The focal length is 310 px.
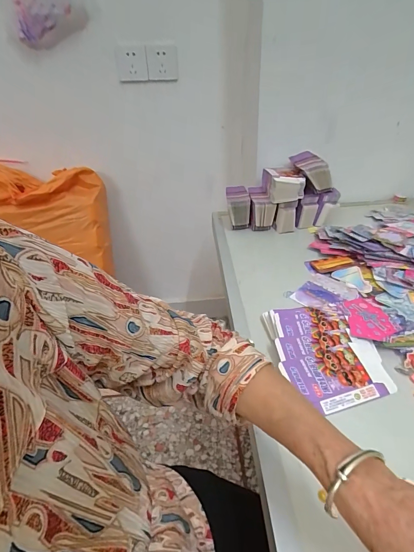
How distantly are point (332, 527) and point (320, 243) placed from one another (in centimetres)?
55.9

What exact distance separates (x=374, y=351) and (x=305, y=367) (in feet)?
0.379

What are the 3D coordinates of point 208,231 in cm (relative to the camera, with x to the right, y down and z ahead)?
(0.6, -19.4, 133.5)

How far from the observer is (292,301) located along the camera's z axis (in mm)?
597

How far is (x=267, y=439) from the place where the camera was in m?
0.385

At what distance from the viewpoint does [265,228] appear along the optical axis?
0.827m

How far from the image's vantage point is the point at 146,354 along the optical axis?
26.5cm

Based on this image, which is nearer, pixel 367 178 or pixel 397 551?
pixel 397 551

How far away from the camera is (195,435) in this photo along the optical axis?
3.386ft

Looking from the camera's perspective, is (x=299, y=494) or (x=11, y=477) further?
(x=299, y=494)

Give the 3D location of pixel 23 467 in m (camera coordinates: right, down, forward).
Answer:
(-0.105, 0.110, 0.175)

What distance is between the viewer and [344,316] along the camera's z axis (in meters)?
0.515

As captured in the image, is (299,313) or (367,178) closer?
(299,313)

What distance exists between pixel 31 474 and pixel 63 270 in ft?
0.406

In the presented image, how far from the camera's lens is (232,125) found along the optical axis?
3.097 ft

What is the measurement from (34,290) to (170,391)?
19.0cm

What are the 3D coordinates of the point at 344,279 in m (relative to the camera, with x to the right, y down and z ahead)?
(0.278, 0.007, 0.617)

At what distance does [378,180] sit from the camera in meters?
1.172

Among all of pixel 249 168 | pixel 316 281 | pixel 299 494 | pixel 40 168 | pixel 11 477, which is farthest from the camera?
pixel 249 168

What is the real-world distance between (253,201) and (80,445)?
0.704 m

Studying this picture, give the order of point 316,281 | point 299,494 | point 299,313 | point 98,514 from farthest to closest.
point 316,281 → point 299,313 → point 299,494 → point 98,514

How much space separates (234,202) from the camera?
31.89 inches

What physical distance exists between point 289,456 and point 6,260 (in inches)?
14.36
